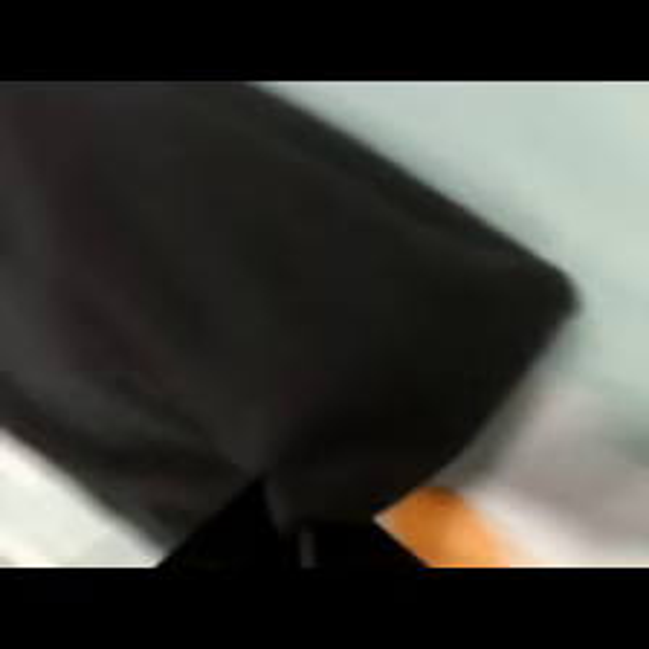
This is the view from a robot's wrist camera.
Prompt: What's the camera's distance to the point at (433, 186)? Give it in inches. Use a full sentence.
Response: The estimated depth of the point at (433, 186) from the camera is 4.6in.

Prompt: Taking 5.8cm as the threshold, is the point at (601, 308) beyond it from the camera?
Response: yes

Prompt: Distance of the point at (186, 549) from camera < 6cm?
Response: no

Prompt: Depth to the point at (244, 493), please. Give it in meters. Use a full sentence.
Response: Looking through the camera, the point at (244, 493) is about 0.171m away.

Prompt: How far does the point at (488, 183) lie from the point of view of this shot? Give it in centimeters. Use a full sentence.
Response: In this image, the depth of the point at (488, 183) is roughly 10.9cm.

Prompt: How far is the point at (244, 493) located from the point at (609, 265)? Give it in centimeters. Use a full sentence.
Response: Going straight from the point at (244, 493) to the point at (609, 265) covers 10.4cm.

